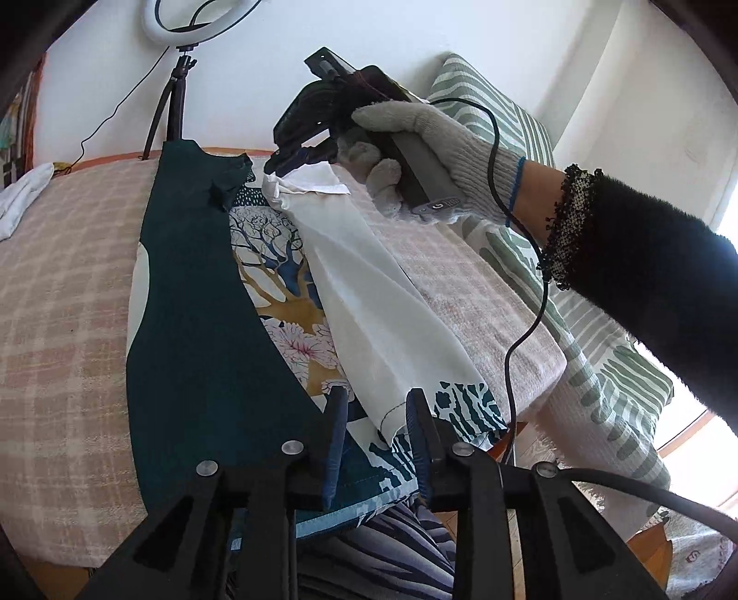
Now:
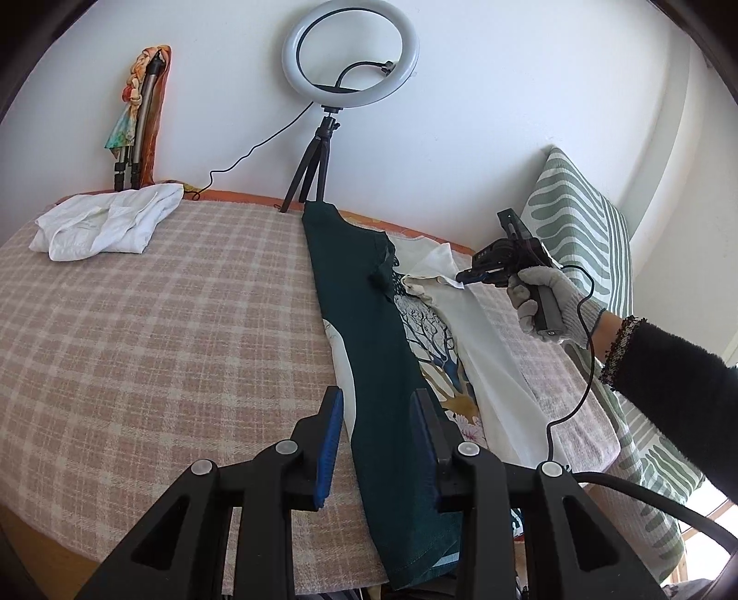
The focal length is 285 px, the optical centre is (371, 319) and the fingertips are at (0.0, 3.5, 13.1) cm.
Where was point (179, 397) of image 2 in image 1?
[8, 353]
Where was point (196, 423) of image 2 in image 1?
[15, 374]
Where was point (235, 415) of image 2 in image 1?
[41, 358]
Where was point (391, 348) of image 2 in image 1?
[205, 255]
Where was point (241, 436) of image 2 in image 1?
[41, 379]
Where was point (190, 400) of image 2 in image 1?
[14, 354]
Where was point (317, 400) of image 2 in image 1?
[109, 326]
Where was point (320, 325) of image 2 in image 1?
[135, 249]
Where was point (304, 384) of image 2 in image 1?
[102, 312]
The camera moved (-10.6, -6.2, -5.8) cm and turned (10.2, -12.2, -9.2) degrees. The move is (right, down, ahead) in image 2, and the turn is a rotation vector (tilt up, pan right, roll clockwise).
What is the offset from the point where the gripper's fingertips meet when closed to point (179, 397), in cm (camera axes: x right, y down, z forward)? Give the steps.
Same point in image 1: (8, 353)
Lens distortion: too large to triangulate
Depth by eye: about 18.0 cm
Right of the camera: about -15.0 cm
Down from the camera: about 6.1 cm
Offset = (right, down, depth) - fingertips = (-15.0, 6.1, 18.0) - (0.0, 3.5, 13.1) = (-15.0, 2.6, 4.9) cm
Would the fingertips close on that exact spot? no
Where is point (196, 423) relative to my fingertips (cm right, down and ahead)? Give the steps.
Same point in image 1: (15, 374)
Lens distortion: too large to triangulate
Depth by eye: about 17.3 cm
Right of the camera: about -13.0 cm
Down from the camera: about 7.7 cm
Offset = (right, down, depth) - fingertips = (-13.0, 7.7, 17.3) - (0.0, 3.5, 13.1) = (-13.0, 4.2, 4.2) cm
Would the fingertips close on that exact spot? no
